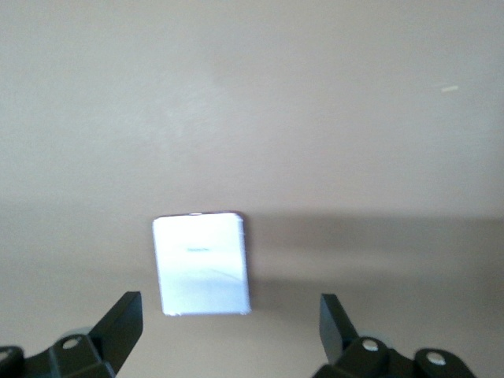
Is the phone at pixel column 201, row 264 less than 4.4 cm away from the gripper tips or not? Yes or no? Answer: No
